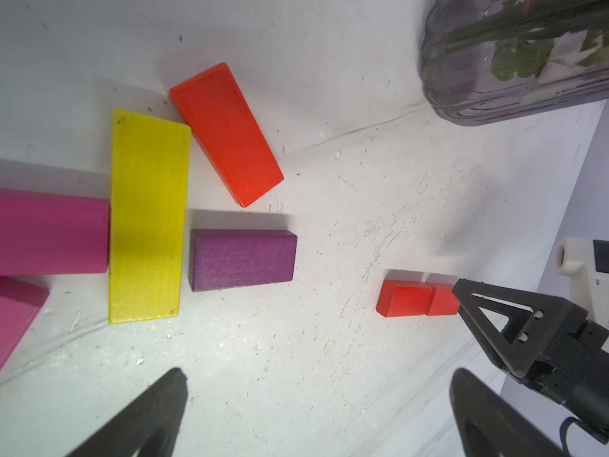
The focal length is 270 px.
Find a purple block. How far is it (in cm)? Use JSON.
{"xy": [237, 258], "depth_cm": 14.7}
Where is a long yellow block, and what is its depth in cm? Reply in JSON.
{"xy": [150, 142], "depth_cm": 11.3}
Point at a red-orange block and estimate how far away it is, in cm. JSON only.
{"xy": [208, 99], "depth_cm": 12.2}
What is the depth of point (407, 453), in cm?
36.2
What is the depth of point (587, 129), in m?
0.443
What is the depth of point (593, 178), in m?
0.481
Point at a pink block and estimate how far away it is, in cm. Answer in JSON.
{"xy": [16, 233], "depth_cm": 9.7}
